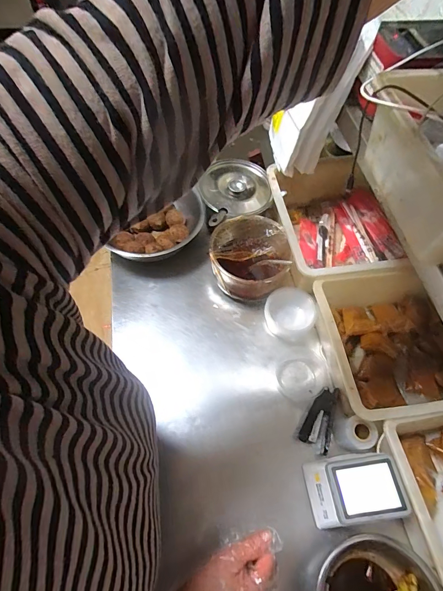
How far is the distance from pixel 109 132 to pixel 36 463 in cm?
19.2

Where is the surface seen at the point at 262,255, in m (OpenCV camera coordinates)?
(0.093, -0.088, 0.754)

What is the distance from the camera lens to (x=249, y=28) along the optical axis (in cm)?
17.0

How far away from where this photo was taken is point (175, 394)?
0.64m

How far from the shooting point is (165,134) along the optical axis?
0.581 feet

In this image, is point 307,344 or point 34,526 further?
point 307,344

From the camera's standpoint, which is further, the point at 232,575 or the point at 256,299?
the point at 256,299

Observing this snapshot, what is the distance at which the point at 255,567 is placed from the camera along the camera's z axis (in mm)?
368

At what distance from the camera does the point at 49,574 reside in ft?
0.64

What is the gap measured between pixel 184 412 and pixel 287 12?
58.7cm

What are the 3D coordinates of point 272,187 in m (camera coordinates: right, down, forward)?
(0.117, -0.243, 0.772)

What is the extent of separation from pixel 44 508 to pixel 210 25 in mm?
280

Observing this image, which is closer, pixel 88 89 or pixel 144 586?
pixel 88 89

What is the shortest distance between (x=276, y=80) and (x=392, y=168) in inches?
13.90

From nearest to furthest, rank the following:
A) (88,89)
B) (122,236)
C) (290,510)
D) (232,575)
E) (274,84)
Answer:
1. (88,89)
2. (274,84)
3. (232,575)
4. (290,510)
5. (122,236)

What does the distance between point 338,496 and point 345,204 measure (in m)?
0.68

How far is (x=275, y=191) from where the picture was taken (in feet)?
2.52

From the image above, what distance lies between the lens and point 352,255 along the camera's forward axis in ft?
2.66

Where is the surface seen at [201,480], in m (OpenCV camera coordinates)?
(-0.037, 0.351, 0.608)

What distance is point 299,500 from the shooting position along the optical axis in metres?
0.57

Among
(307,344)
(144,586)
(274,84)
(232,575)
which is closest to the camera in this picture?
(274,84)

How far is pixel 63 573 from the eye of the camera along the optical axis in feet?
0.67

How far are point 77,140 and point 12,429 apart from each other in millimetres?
160
